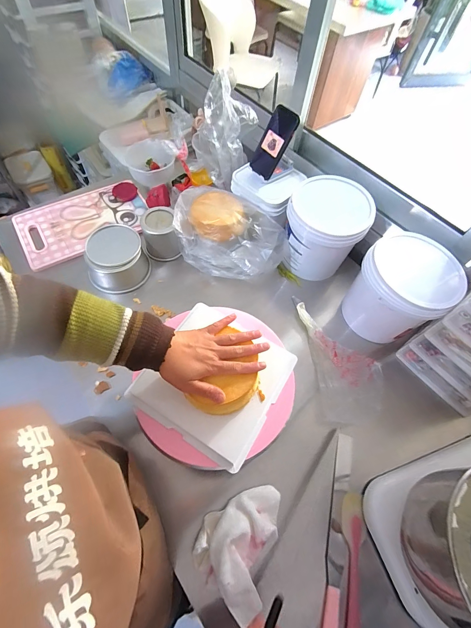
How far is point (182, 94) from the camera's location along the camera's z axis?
1123 millimetres

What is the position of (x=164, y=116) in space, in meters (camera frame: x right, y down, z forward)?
(-0.271, -0.759, 1.118)

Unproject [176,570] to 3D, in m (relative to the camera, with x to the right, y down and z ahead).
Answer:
(-0.099, 0.429, 0.487)

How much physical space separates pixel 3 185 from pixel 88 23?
0.83m

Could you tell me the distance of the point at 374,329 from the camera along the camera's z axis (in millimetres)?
724

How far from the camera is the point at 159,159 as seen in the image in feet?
3.07

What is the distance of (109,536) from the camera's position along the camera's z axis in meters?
0.27

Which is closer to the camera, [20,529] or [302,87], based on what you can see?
[20,529]

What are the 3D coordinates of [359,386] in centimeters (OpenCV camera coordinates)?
(28.0, 16.3, 65.4)

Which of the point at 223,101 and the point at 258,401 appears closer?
the point at 258,401

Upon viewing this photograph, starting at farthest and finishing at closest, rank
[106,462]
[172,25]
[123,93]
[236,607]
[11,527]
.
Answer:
[123,93], [172,25], [236,607], [106,462], [11,527]

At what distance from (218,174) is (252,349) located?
59.9cm

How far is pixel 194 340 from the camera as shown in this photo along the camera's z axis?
45.3cm

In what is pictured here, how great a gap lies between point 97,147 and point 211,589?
4.488 feet

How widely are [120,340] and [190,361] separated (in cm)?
10.2

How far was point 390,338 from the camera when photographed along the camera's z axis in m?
0.71

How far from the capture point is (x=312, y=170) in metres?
0.81

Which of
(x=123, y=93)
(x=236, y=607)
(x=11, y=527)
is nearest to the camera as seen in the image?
(x=11, y=527)

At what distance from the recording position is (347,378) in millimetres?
664

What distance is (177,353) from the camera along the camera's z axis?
0.43 meters

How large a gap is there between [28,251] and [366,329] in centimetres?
90.8

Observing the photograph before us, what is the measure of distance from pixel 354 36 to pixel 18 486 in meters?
2.83
